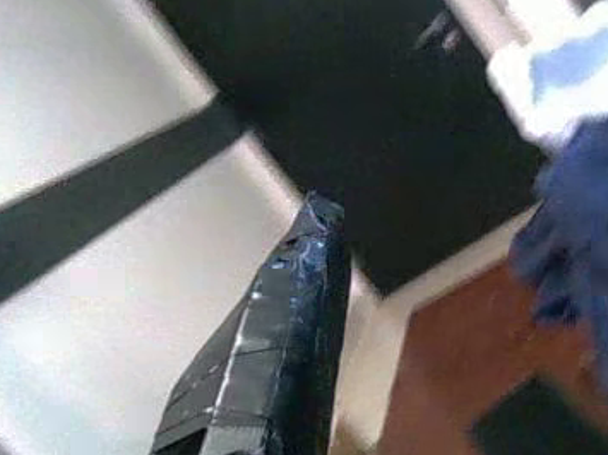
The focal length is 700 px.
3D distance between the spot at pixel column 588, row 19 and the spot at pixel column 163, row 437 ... 46.9 centimetres
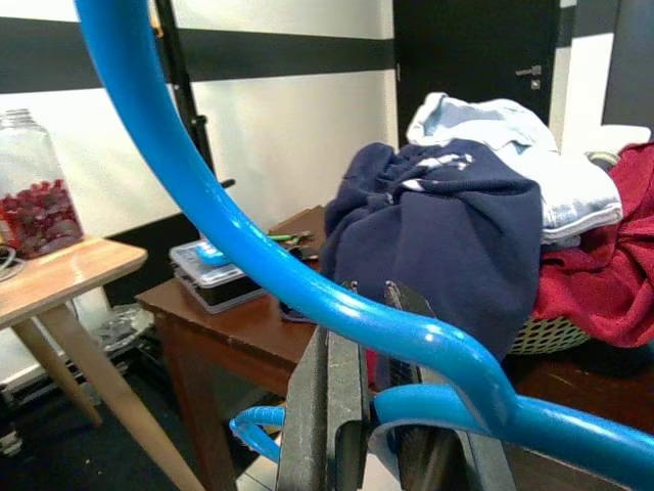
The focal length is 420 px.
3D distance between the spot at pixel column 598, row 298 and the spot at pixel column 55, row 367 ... 118.4 centimetres
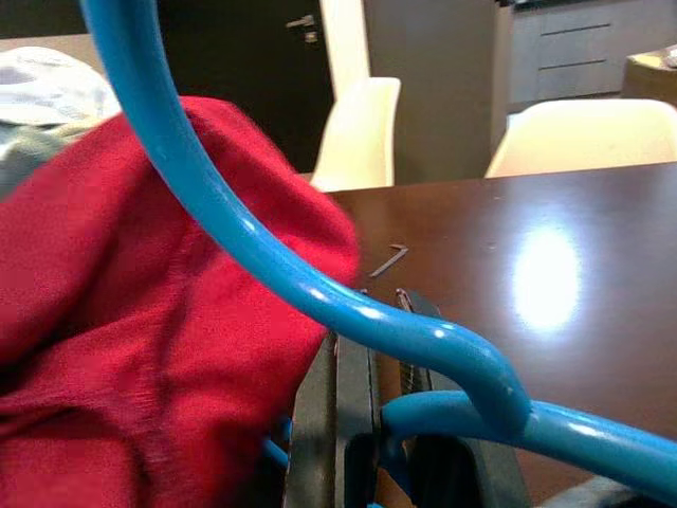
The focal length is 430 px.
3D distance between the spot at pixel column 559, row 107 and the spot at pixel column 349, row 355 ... 73.4 centimetres
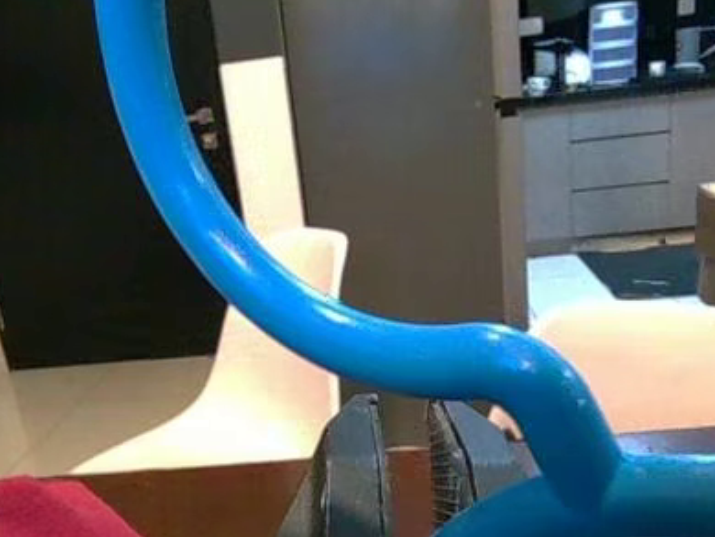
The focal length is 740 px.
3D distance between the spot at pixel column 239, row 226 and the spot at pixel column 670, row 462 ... 4.2 centimetres
